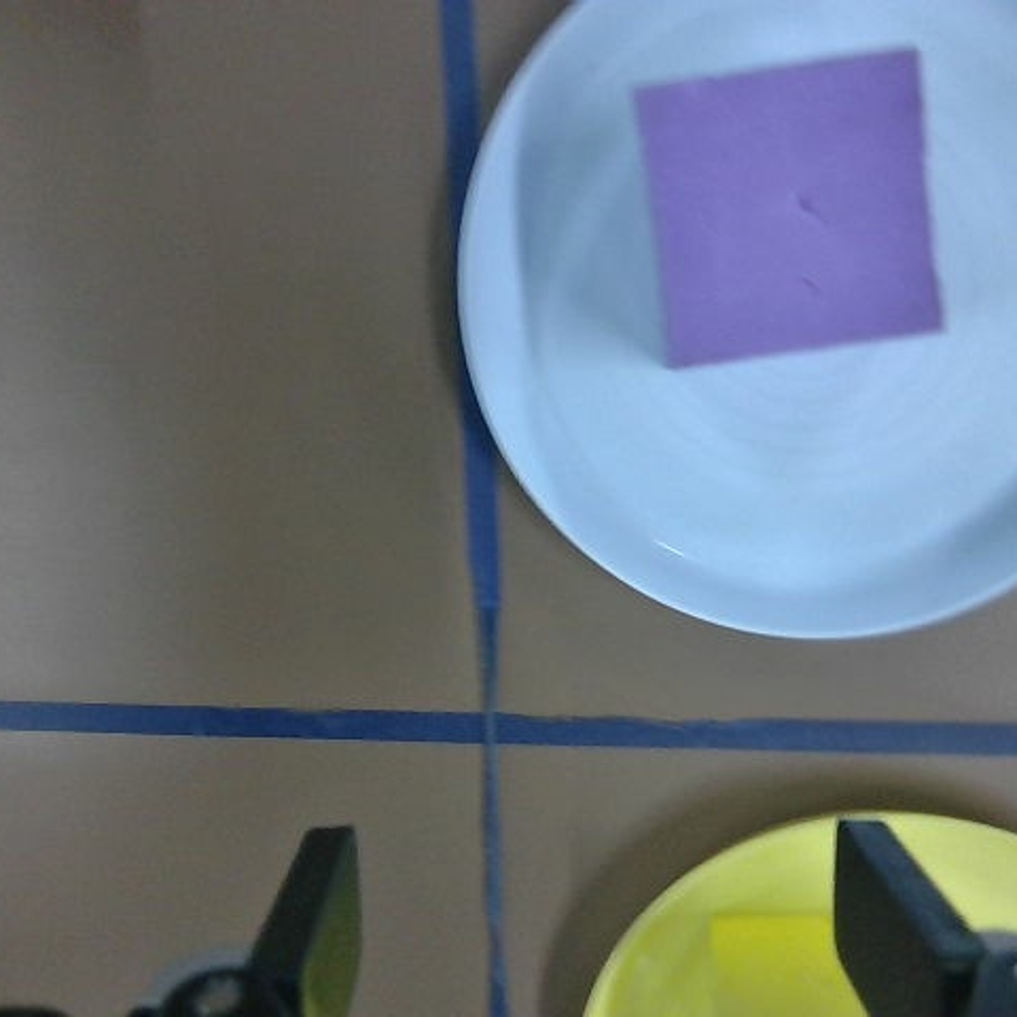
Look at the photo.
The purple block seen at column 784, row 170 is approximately 7.3 centimetres in width.
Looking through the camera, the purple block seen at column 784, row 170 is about 26.7 centimetres away.
